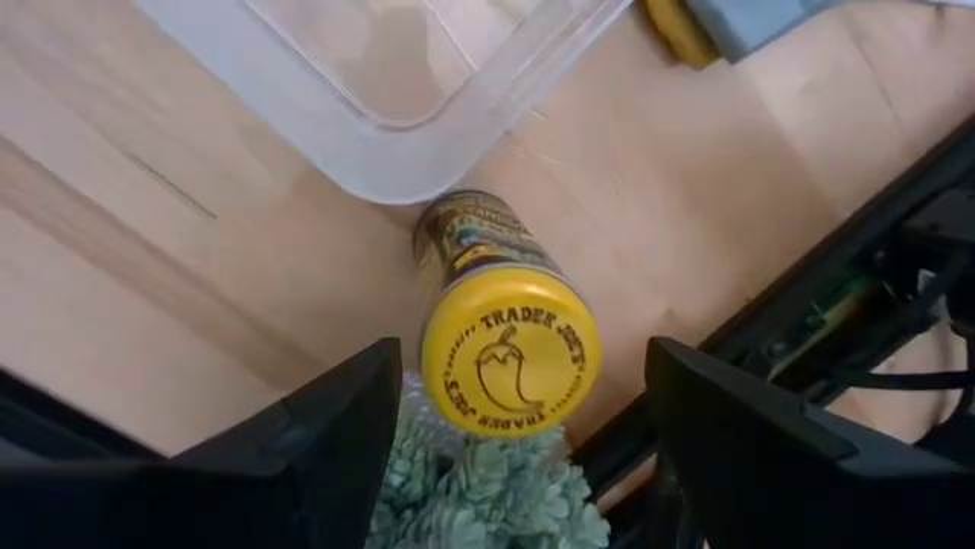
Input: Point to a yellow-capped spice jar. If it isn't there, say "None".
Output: (503, 343)
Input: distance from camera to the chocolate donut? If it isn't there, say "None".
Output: None
